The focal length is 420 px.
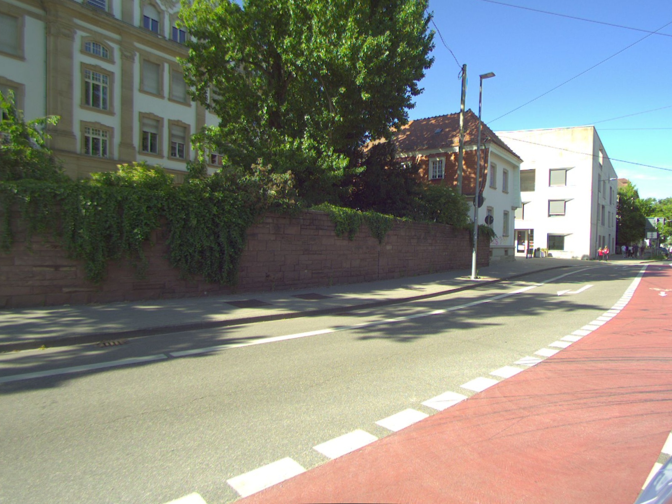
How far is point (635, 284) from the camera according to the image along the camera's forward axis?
16.0 m

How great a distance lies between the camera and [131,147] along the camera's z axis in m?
29.9

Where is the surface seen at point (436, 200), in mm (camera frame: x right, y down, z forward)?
(5216, -2572, 21472)

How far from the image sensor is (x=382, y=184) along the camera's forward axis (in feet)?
61.2

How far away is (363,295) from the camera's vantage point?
39.4 ft

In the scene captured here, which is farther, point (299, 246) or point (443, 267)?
point (443, 267)

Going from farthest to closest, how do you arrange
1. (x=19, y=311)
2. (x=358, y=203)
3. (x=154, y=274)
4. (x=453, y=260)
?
(x=453, y=260), (x=358, y=203), (x=154, y=274), (x=19, y=311)

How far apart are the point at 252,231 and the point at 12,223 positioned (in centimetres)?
518

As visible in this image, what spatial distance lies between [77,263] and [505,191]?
28978mm

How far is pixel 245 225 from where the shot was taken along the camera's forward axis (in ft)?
36.9

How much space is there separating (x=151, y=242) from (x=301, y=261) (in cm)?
444

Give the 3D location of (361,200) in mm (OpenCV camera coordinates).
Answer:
(1239, -2361, 20060)

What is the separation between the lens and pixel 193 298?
10.2 meters

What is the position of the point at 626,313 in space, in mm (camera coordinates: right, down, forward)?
(6706, 1369, 9395)

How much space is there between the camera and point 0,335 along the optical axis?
6.65m

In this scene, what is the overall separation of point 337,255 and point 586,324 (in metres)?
7.88

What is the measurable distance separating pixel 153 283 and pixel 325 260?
5356 millimetres

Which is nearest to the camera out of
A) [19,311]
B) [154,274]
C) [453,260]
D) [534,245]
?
[19,311]

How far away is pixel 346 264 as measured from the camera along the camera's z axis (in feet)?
47.5

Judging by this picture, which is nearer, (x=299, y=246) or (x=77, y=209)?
(x=77, y=209)

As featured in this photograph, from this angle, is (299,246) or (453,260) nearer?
(299,246)

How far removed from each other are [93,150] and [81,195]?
84.6ft

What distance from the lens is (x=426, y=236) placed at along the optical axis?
1915cm
